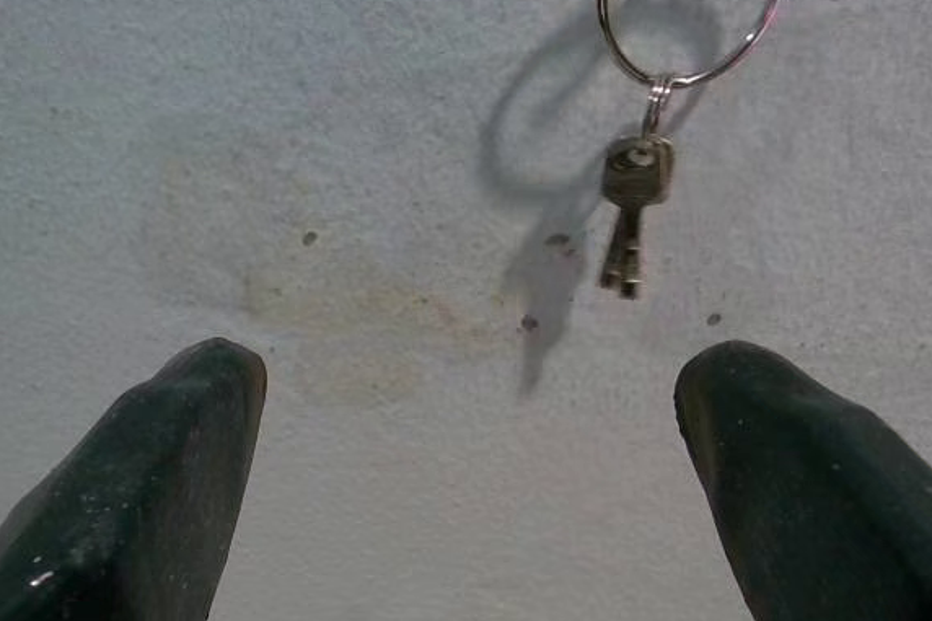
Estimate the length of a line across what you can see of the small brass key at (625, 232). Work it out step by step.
Physical size ≈ 3.9 cm
Opposite edges: (614, 289), (645, 135)
Apparent size = √((645 - 614)² + (289 - 135)²) = 157 px
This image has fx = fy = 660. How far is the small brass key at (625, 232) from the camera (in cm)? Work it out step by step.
Depth = focal length × physical size / apparent size = 660 × 3.9 / 157 = 16.4 cm
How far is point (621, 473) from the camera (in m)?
0.202
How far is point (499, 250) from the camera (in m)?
0.168
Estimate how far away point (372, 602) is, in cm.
23.7
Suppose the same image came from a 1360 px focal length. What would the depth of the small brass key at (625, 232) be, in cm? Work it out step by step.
Depth = focal length × physical size / apparent size = 1360 × 3.9 / 157 = 33.8 cm
